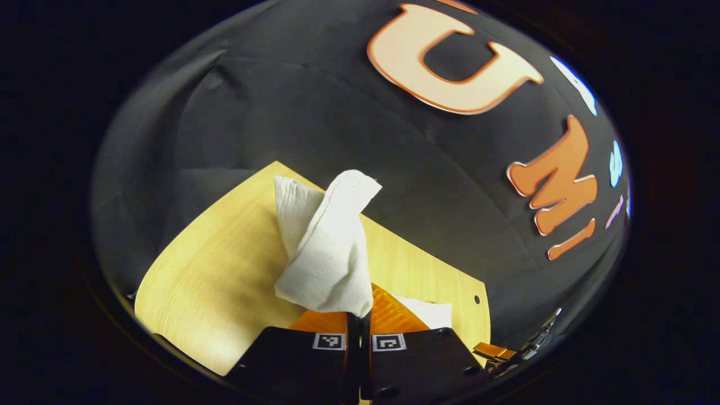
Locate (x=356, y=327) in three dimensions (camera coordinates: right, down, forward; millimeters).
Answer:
(-2, 73, 77)

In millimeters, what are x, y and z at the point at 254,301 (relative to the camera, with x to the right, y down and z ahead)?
(-190, 191, 241)

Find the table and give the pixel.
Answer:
[213,282]

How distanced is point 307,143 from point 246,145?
0.172 metres

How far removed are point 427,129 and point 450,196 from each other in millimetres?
186

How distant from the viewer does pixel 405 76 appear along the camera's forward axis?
0.213 m

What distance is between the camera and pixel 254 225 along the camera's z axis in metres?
0.355

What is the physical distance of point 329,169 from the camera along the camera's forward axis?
418 millimetres

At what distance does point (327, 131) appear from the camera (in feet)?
1.116

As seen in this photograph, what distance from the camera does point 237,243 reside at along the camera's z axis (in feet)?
0.992

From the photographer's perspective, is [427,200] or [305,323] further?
[427,200]

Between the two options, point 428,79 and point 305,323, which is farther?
point 428,79

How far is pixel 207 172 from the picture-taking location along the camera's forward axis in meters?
0.380

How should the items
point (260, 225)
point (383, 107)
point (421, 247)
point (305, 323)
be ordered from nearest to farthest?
1. point (305, 323)
2. point (383, 107)
3. point (260, 225)
4. point (421, 247)

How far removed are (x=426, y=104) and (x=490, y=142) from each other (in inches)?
5.53

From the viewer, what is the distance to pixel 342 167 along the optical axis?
0.409 m

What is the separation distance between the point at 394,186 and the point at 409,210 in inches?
3.82

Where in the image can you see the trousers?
[329,247]

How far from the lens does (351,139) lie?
0.345m
